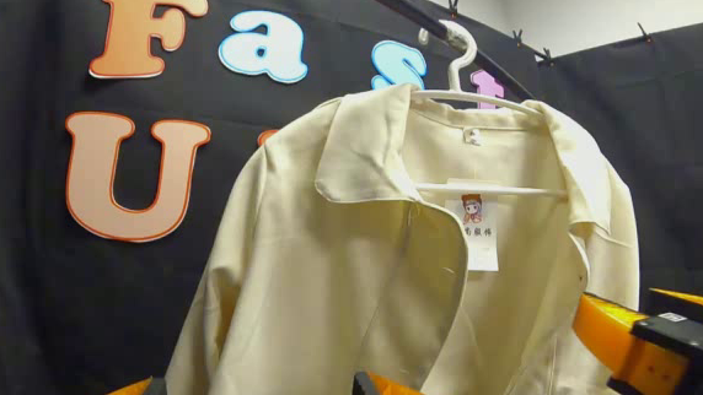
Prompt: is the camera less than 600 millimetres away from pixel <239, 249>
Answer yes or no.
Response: Yes.

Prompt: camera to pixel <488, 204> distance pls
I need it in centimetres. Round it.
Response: 35 centimetres.

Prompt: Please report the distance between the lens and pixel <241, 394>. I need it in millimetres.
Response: 269 millimetres.

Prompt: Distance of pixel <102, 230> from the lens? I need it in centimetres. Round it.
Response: 72 centimetres.

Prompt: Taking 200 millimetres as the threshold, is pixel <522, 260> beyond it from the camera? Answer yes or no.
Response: Yes.

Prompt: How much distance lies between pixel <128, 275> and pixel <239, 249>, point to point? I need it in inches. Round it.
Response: 23 inches.

